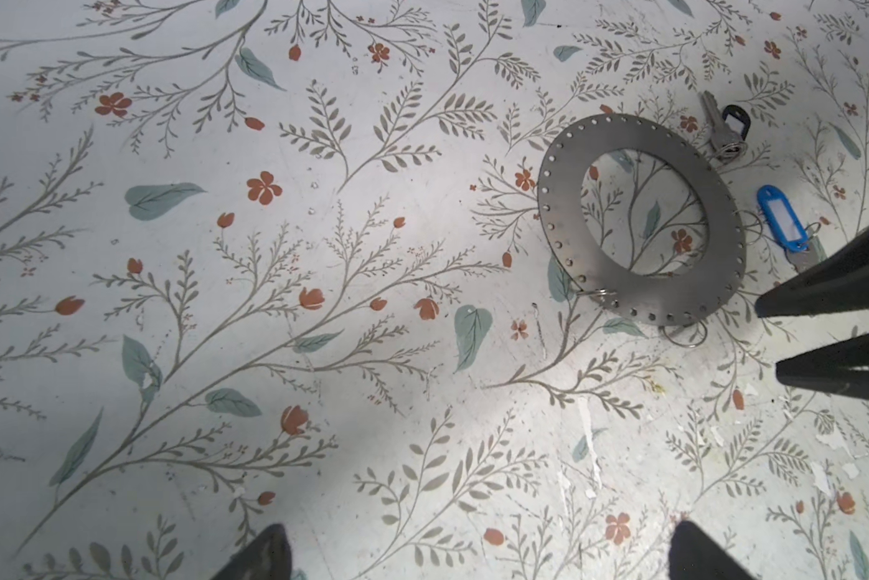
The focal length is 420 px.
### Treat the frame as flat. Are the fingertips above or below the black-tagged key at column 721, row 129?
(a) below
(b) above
(a)

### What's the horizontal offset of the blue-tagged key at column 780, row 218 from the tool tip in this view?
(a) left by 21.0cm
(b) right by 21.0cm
(b)

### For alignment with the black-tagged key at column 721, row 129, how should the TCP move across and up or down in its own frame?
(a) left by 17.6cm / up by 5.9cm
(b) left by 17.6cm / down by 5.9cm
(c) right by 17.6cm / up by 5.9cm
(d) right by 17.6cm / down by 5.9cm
(c)

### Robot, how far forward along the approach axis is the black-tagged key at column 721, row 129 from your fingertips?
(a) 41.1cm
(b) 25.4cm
(b)

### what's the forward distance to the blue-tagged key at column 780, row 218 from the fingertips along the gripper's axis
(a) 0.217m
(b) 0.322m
(a)

